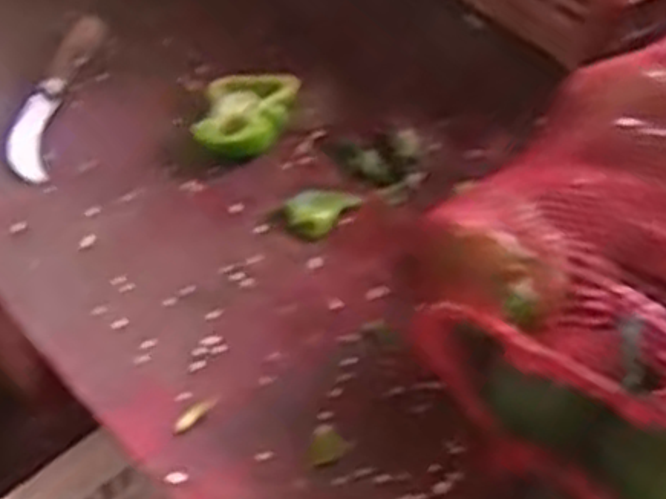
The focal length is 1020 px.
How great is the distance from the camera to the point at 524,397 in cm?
57.4

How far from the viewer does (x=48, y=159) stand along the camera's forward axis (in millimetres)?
762

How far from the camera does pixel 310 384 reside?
2.077 ft

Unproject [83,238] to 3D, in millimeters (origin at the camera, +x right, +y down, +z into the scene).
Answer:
(-176, -8, 708)

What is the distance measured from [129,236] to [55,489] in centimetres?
18.2

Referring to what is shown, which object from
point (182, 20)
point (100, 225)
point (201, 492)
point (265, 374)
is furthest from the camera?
point (182, 20)

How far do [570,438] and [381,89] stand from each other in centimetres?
40.2

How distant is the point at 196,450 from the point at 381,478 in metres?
0.11

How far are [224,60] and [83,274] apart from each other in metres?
0.32

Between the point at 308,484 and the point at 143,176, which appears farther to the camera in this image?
the point at 143,176

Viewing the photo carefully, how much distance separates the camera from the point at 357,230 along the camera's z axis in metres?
0.72

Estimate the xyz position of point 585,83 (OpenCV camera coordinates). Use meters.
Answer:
(0.150, -0.099, 0.617)

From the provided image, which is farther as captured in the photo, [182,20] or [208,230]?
[182,20]

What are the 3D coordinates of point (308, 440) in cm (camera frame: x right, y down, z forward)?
(-1.5, 11.2, 60.4)

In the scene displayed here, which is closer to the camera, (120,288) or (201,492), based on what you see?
(201,492)

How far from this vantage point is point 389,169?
792mm

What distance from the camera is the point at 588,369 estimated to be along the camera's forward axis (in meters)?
0.51

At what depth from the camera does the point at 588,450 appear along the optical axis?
22.56 inches

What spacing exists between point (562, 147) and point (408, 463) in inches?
8.01

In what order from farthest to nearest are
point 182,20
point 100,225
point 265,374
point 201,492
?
point 182,20, point 100,225, point 265,374, point 201,492

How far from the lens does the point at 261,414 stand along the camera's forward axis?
2.014ft

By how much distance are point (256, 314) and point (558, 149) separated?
0.22m

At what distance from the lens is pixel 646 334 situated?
1.644 feet
